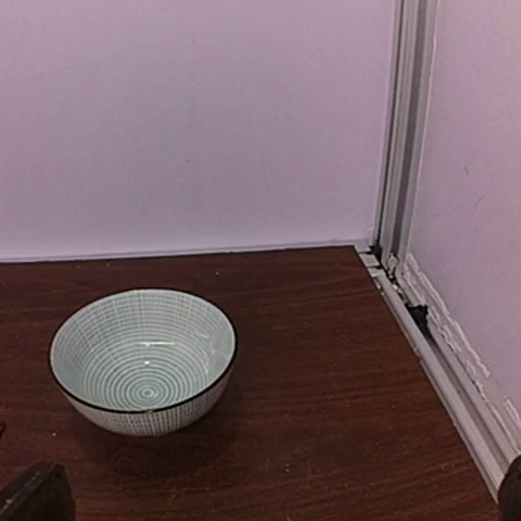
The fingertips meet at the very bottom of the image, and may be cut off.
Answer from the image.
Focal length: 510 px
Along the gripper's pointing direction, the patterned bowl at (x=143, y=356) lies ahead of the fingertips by 19.0 cm.
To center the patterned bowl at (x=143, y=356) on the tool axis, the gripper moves 8.7 cm left and 11.5 cm down.
